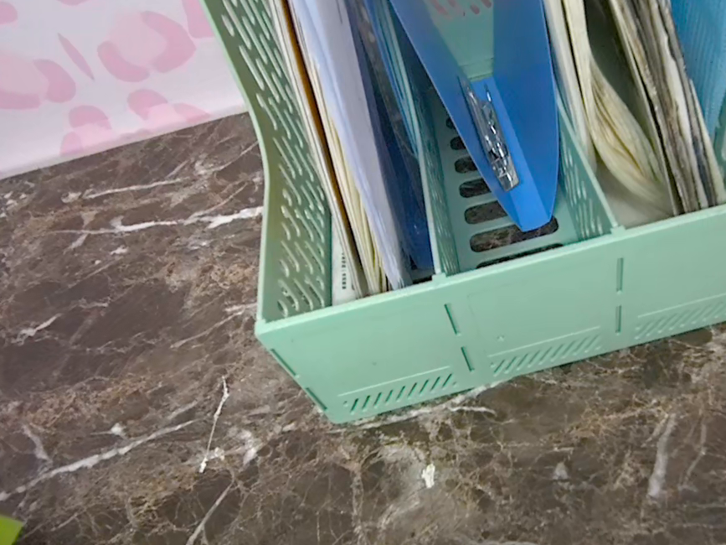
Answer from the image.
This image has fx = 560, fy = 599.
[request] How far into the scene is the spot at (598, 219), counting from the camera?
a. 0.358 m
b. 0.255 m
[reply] b
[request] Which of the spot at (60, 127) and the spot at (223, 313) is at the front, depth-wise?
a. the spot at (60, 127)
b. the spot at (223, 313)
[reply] b
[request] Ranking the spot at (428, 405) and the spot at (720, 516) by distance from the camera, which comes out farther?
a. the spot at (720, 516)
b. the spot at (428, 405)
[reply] b
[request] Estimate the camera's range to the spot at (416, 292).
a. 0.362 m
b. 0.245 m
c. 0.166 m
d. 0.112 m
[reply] b
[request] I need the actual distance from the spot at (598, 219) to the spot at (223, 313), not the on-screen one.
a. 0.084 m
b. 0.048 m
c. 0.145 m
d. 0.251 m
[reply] d
